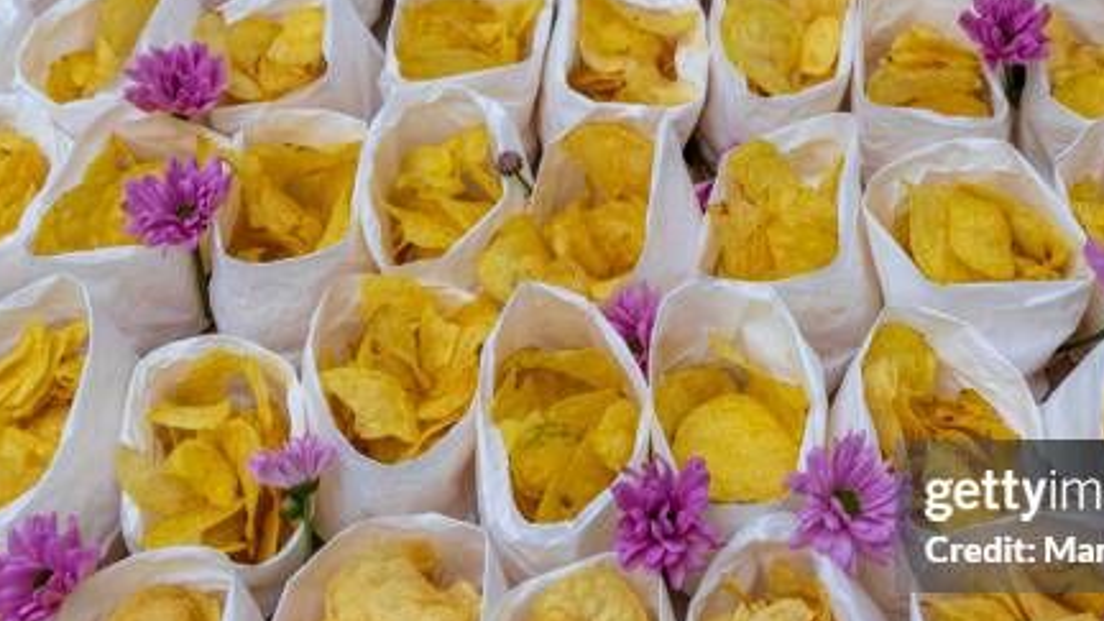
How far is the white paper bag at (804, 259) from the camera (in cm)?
97.2
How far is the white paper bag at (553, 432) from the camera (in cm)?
86.2
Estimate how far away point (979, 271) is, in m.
0.950
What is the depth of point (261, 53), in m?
1.094
